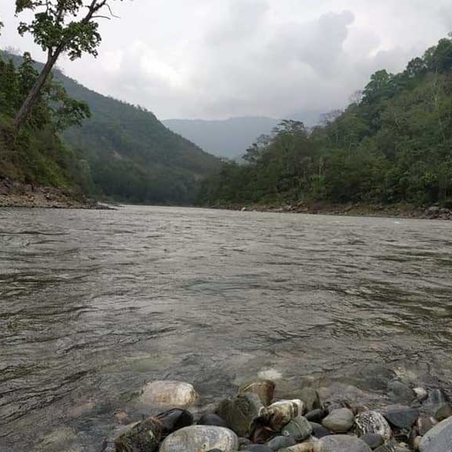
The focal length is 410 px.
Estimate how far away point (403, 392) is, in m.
2.496
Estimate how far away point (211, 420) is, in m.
2.043
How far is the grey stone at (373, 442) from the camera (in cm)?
200.2
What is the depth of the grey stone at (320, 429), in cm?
209.0
